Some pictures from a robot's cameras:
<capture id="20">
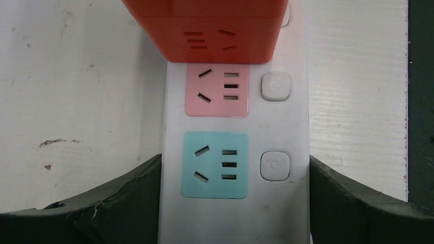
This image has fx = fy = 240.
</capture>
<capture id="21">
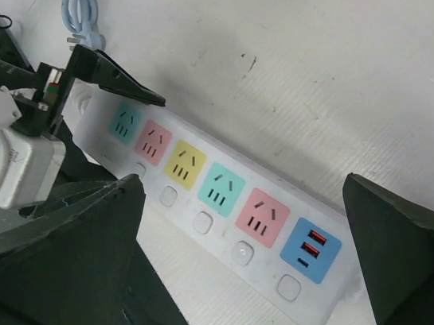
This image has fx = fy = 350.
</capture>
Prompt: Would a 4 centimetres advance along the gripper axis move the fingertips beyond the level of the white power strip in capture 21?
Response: yes

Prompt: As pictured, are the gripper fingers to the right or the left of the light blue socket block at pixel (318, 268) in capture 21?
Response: left

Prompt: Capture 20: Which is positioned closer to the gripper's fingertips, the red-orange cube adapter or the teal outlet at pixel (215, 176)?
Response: the teal outlet

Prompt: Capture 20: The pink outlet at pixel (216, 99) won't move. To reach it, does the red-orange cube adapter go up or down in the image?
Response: down

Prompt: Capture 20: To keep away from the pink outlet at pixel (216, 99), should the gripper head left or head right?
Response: right

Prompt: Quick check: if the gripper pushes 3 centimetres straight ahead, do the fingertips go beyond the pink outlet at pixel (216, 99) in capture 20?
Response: yes

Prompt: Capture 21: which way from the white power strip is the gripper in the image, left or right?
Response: left

